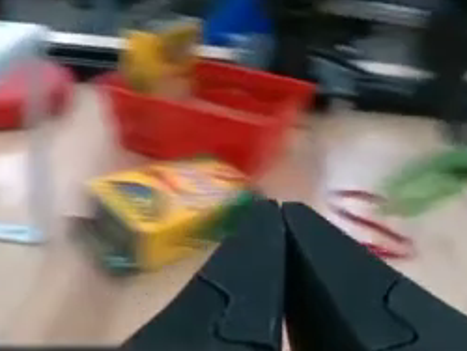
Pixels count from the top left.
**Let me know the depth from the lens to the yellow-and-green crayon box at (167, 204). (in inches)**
roughly 15.1 inches

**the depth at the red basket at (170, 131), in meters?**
roughly 0.478 meters

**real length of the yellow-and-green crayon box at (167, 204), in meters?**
roughly 0.110 meters

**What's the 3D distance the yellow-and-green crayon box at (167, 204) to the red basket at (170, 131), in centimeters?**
roughly 10.4 centimeters

